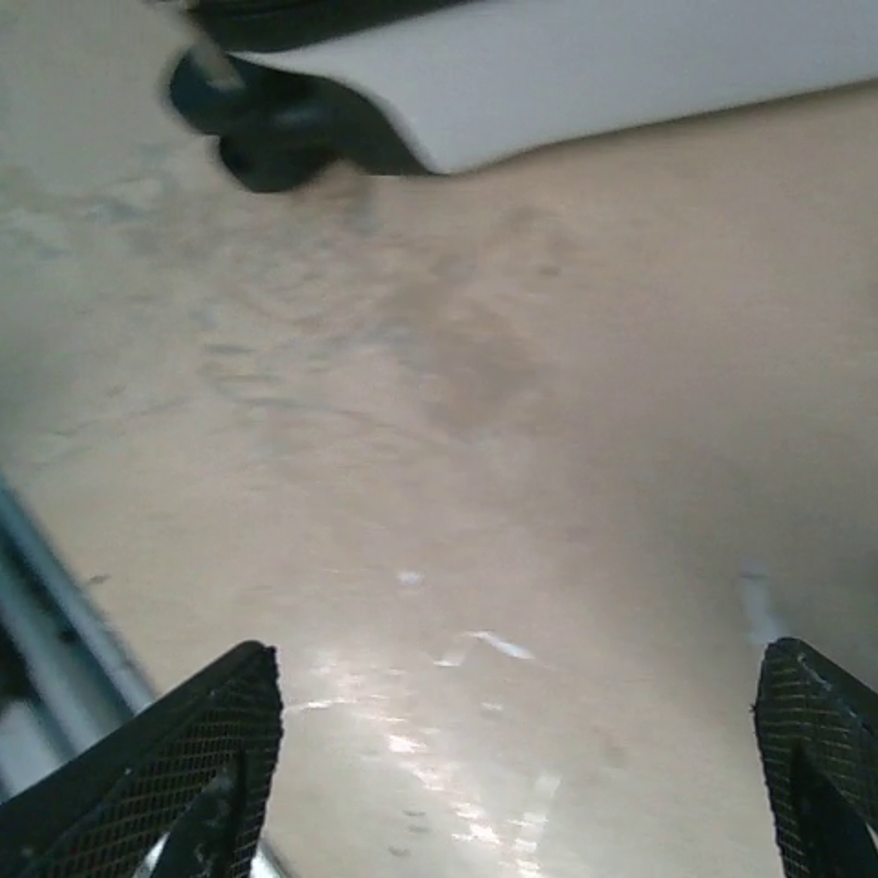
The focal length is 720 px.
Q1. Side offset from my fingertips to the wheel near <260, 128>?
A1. left 9.4 centimeters

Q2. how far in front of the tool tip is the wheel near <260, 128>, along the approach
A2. around 20.9 centimeters

